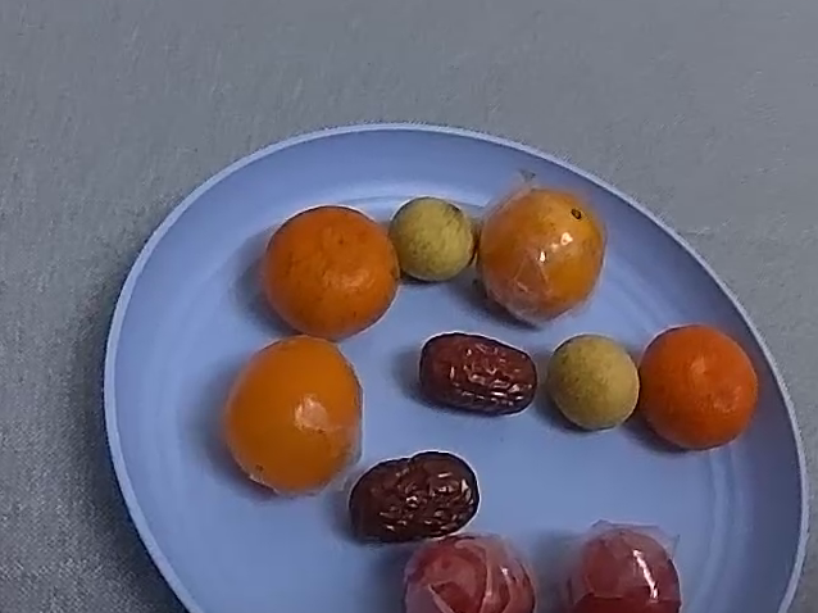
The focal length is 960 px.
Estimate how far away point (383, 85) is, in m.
0.341
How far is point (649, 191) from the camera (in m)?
0.335
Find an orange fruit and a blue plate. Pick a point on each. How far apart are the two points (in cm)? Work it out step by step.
Orange fruit: at (294, 403), depth ≈ 22.8 cm
Blue plate: at (273, 577), depth ≈ 23.1 cm
Difference across the image ≈ 4.3 cm
Depth difference = 23.1 − 22.8 = 0.3 cm
Total distance = √(difference across the image² + depth difference²) = √(4.3² + 0.3²) = 4.3 cm
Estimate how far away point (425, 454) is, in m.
0.240
